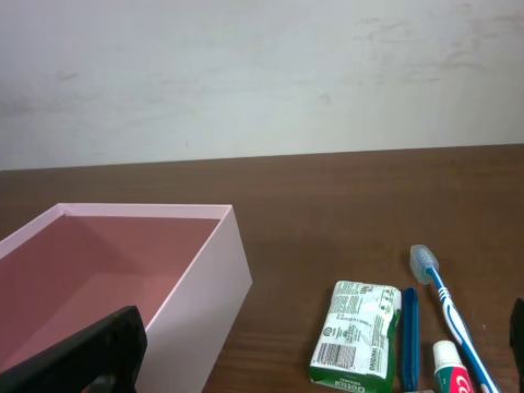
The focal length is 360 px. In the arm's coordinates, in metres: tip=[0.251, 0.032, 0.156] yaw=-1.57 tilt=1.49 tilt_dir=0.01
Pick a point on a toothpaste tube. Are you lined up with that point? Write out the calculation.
Toothpaste tube: at (454, 370)
Going straight down, the gripper lands: below the image
Offset right in the image ~ 0.077 m
Offset up in the image ~ 0.079 m
Image right, in the arm's axes = (cos(yaw), sin(yaw)) = (cos(-1.57), sin(-1.57)) = (0.001, -1.000)
Image up, in the arm's axes = (-sin(yaw), cos(yaw)) = (1.000, 0.001)
Move = offset right * image right + offset up * image up = 0.077 * (0.001, -1.000) + 0.079 * (1.000, 0.001) = (0.079, -0.077) m
Goal = tip + move = (0.251, 0.032) + (0.079, -0.077) = (0.330, -0.045) m
Length of the move = sqrt(0.079**2 + (-0.077)**2) = 0.110 m
Lined up (within 0.02 m)? 0.110 >= 0.02, so no
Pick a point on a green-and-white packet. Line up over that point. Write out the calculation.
Green-and-white packet: at (356, 334)
Going straight down, the gripper lands: below the image
Offset right in the image ~ 0.016 m
Offset up in the image ~ 0.107 m
Image right, in the arm's axes = (cos(yaw), sin(yaw)) = (cos(-1.57), sin(-1.57)) = (0.001, -1.000)
Image up, in the arm's axes = (-sin(yaw), cos(yaw)) = (1.000, 0.001)
Move = offset right * image right + offset up * image up = 0.016 * (0.001, -1.000) + 0.107 * (1.000, 0.001) = (0.107, -0.016) m
Goal = tip + move = (0.251, 0.032) + (0.107, -0.016) = (0.358, 0.016) m
Length of the move = sqrt(0.107**2 + (-0.016)**2) = 0.108 m
Lined up to begin with (within 0.02 m)? 0.108 >= 0.02, so no
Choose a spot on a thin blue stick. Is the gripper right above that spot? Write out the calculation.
Thin blue stick: at (408, 338)
Going straight down, the gripper lands: below the image
Offset right in the image ~ 0.056 m
Offset up in the image ~ 0.115 m
Image right, in the arm's axes = (cos(yaw), sin(yaw)) = (cos(-1.57), sin(-1.57)) = (0.001, -1.000)
Image up, in the arm's axes = (-sin(yaw), cos(yaw)) = (1.000, 0.001)
Move = offset right * image right + offset up * image up = 0.056 * (0.001, -1.000) + 0.115 * (1.000, 0.001) = (0.115, -0.056) m
Goal = tip + move = (0.251, 0.032) + (0.115, -0.056) = (0.366, -0.024) m
Length of the move = sqrt(0.115**2 + (-0.056)**2) = 0.128 m
Lined up (within 0.02 m)? 0.128 >= 0.02, so no
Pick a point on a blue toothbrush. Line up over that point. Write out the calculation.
Blue toothbrush: at (447, 311)
Going straight down, the gripper lands: below the image
Offset right in the image ~ 0.091 m
Offset up in the image ~ 0.136 m
Image right, in the arm's axes = (cos(yaw), sin(yaw)) = (cos(-1.57), sin(-1.57)) = (0.001, -1.000)
Image up, in the arm's axes = (-sin(yaw), cos(yaw)) = (1.000, 0.001)
Move = offset right * image right + offset up * image up = 0.091 * (0.001, -1.000) + 0.136 * (1.000, 0.001) = (0.136, -0.091) m
Goal = tip + move = (0.251, 0.032) + (0.136, -0.091) = (0.387, -0.059) m
Length of the move = sqrt(0.136**2 + (-0.091)**2) = 0.164 m
Lined up to begin with (within 0.02 m)? 0.164 >= 0.02, so no
